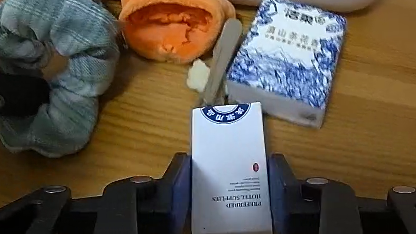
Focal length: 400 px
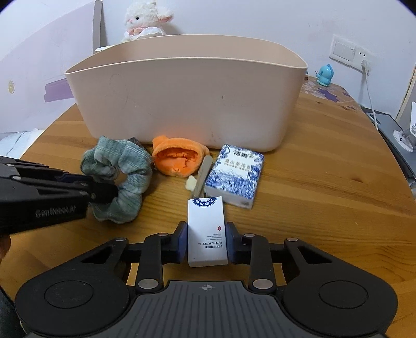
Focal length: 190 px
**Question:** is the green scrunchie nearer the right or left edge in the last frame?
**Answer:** left

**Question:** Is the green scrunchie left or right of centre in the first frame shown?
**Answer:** left

